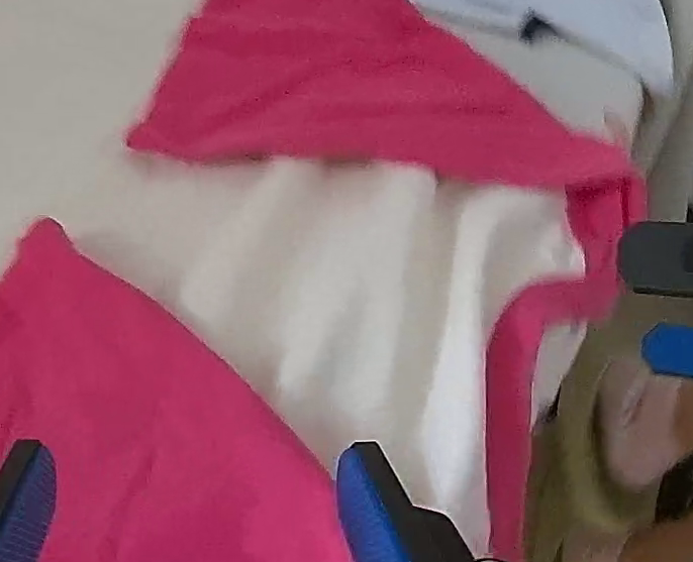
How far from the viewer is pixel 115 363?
0.24 m

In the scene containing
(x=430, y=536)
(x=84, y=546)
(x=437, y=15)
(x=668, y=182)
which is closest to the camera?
(x=430, y=536)

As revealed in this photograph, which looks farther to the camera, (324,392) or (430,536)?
(324,392)

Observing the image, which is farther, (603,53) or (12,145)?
(603,53)

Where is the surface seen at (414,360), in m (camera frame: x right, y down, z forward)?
(0.030, 0.034, 0.265)

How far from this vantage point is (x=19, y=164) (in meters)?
0.30

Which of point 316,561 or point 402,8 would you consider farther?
point 402,8

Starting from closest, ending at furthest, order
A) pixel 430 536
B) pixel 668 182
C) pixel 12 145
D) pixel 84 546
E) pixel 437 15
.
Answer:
pixel 430 536, pixel 84 546, pixel 12 145, pixel 437 15, pixel 668 182

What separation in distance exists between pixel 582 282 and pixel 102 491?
0.25 m

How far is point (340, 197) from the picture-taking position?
306 millimetres

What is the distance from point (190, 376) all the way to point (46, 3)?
309mm

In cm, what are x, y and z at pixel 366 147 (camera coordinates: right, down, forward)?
(1.1, -6.8, 31.6)

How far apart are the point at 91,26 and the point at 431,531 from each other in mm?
387

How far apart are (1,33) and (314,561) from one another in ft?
1.23

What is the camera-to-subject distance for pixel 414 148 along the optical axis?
12.51 inches

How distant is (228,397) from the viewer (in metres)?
0.24

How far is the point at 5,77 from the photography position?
32.9 cm

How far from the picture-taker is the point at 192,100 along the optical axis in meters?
0.33

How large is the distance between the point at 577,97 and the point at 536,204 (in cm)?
12.3

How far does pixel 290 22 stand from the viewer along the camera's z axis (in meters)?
0.38

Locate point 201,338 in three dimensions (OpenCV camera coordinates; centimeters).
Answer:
(-6.1, 2.5, 25.8)

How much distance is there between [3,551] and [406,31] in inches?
14.18

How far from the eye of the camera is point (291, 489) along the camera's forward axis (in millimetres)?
220
